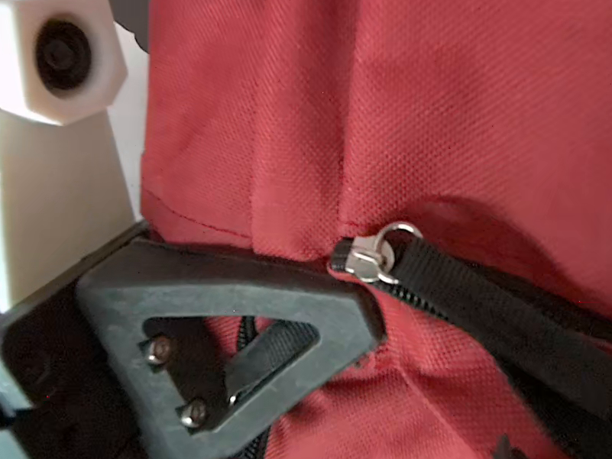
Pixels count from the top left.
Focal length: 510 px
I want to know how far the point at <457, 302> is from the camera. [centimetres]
10.2 cm
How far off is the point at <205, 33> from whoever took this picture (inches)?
5.2 in
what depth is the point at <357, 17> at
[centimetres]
10.8 cm
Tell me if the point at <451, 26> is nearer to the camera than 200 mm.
yep
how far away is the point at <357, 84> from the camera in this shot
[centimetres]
11.1 cm
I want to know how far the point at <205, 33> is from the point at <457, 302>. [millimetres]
87 mm
